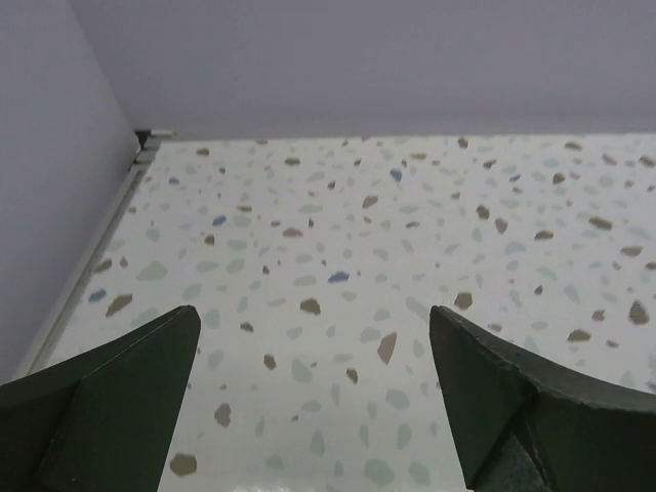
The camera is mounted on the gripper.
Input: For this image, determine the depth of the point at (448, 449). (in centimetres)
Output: The depth is 26.5 cm.
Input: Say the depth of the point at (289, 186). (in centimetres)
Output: 44.6 cm or so.
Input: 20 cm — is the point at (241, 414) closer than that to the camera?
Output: nope
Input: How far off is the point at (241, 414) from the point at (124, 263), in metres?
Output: Roughly 0.196 m.
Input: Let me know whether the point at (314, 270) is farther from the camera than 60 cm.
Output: nope
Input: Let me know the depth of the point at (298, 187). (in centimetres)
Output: The depth is 44.4 cm.
